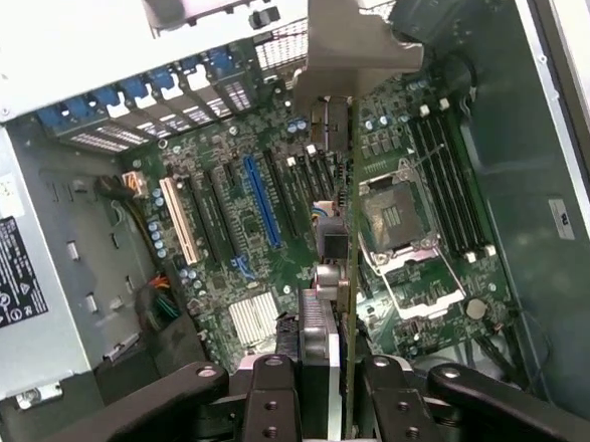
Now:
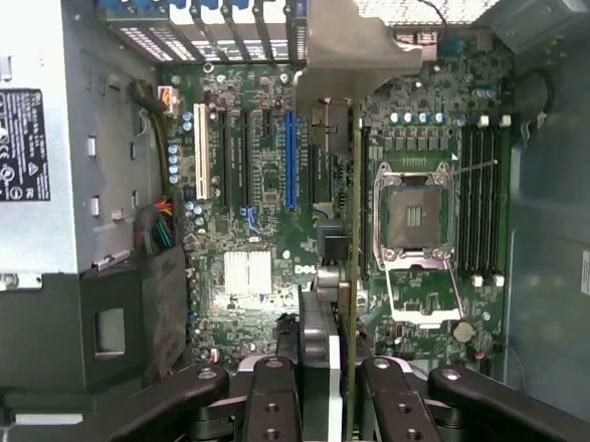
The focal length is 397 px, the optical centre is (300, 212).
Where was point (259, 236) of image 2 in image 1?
[256, 280]
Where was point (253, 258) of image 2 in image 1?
[257, 303]
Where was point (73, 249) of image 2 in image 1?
[82, 349]
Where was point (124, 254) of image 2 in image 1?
[132, 338]
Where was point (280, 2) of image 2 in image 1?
[201, 71]
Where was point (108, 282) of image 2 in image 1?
[122, 369]
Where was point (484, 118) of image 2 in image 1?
[424, 107]
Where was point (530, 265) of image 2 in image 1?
[512, 227]
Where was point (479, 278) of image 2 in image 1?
[471, 254]
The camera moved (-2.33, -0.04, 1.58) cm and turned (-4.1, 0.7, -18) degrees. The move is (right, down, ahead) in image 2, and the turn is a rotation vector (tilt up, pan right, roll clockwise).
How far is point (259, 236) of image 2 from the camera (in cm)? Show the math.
Match in image 1: (256, 280)
Lens distortion: small
Without the rotation = (256, 280) rotated by (4.1, -0.7, 18) degrees = (237, 234)
Disparity in x = 237 − 259 = -22 px
Pixels from centre = 237 − 300 = -63 px
Depth = (focal length × move right − pixels from centre × move ahead) ÷ disparity = (397 × (-2.33) − (-63) × 1.58) ÷ (-22) = (-925.01 − (-99.54)) ÷ (-22) = -825.47 ÷ (-22) = 37.5 cm
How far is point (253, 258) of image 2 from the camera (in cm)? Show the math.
Match in image 1: (257, 303)
Lens distortion: small
Without the rotation = (257, 303) rotated by (4.1, -0.7, 18) degrees = (231, 256)
Disparity in x = 231 − 253 = -22 px
Pixels from centre = 231 − 300 = -69 px
Depth = (focal length × move right − pixels from centre × move ahead) ÷ disparity = (397 × (-2.33) − (-69) × 1.58) ÷ (-22) = (-925.01 − (-109.02)) ÷ (-22) = -815.99 ÷ (-22) = 37.1 cm
